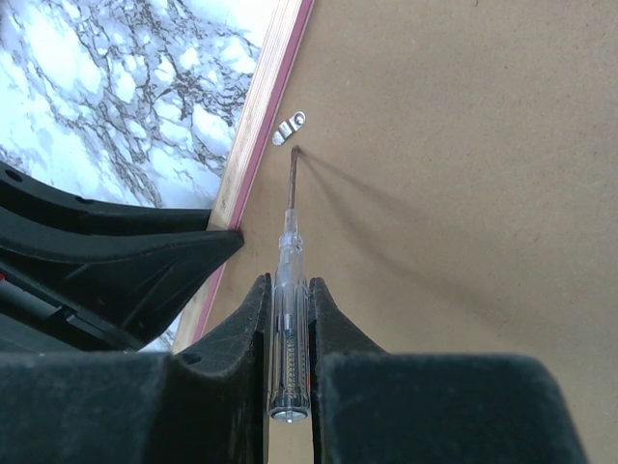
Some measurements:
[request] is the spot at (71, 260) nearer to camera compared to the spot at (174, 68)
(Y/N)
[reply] Y
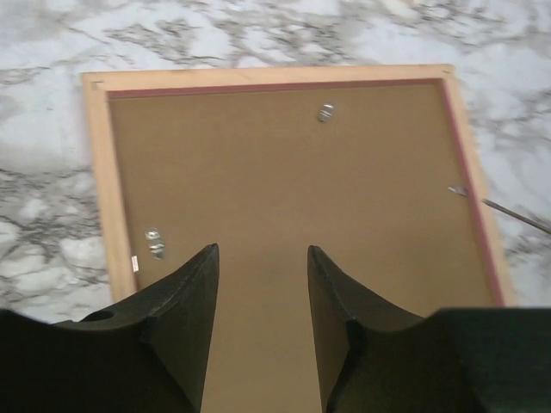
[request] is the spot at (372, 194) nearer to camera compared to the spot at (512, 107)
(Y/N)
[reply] Y
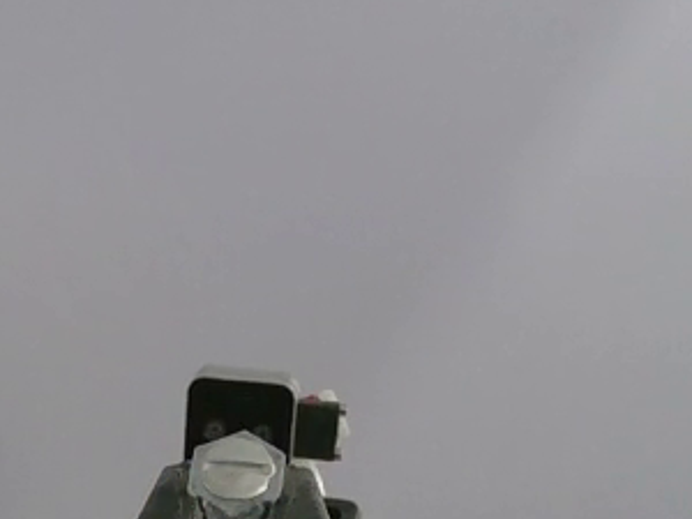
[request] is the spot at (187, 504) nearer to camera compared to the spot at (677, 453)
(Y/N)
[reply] Y
